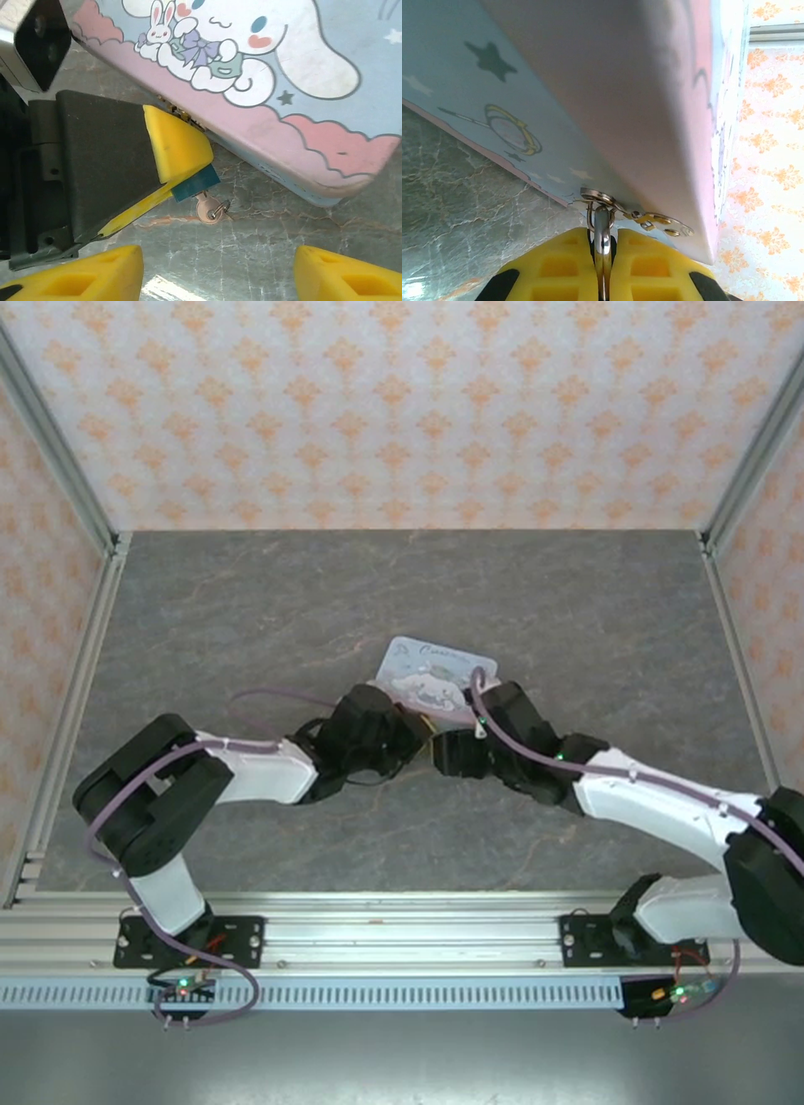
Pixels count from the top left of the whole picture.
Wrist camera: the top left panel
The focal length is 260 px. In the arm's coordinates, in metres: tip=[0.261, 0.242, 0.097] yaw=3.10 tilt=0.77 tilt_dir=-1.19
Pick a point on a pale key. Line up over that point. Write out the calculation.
Pale key: at (209, 207)
Spot straight below the gripper: (266, 241)
Gap right in the picture ≈ -0.018 m
Gap up in the picture ≈ 0.020 m
Picture right, in the arm's axes = (cos(yaw), sin(yaw)) = (cos(3.10), sin(3.10)) = (-0.999, 0.042)
Picture up, in the arm's axes = (-sin(yaw), cos(yaw)) = (-0.042, -0.999)
Move = gap right × picture right + gap up × picture up = -0.018 × (-0.999, 0.042) + 0.020 × (-0.042, -0.999) = (0.017, -0.021) m
Goal = tip + move = (0.261, 0.242) + (0.017, -0.021) = (0.278, 0.221) m
Distance to move = √(0.017² + (-0.021)²) = 0.027 m
Already lined up (within 0.02 m)? 0.027 ≥ 0.02, so no
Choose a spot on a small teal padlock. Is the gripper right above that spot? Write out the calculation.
Small teal padlock: at (195, 183)
Spot straight below the gripper: (266, 241)
Gap right in the picture ≈ -0.021 m
Gap up in the picture ≈ 0.031 m
Picture right, in the arm's axes = (cos(yaw), sin(yaw)) = (cos(3.10), sin(3.10)) = (-0.999, 0.042)
Picture up, in the arm's axes = (-sin(yaw), cos(yaw)) = (-0.042, -0.999)
Move = gap right × picture right + gap up × picture up = -0.021 × (-0.999, 0.042) + 0.031 × (-0.042, -0.999) = (0.020, -0.032) m
Goal = tip + move = (0.261, 0.242) + (0.020, -0.032) = (0.281, 0.210) m
Distance to move = √(0.020² + (-0.032)²) = 0.038 m
Lined up (within 0.02 m)? 0.038 ≥ 0.02, so no
